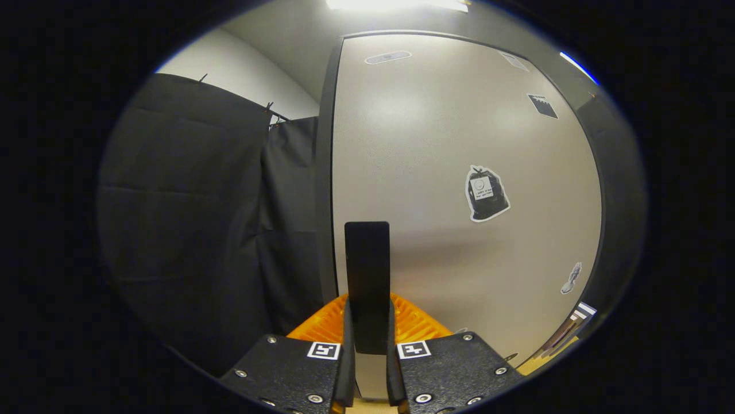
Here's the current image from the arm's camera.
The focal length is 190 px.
sensor-to-dark sticker at (487, 194) distance: 139 millimetres.
camera depth of the black upright handle at (367, 270): 118 millimetres.
nearest pick (the point at (322, 314), the point at (442, 118)): The point at (322, 314).
the point at (519, 172) depth: 134 millimetres.
the point at (519, 172) / the black upright handle at (367, 270) distance: 177 millimetres.
viewer distance to the point at (351, 195): 154 millimetres.
distance the point at (442, 118) to the dark sticker at (487, 194): 92 millimetres.
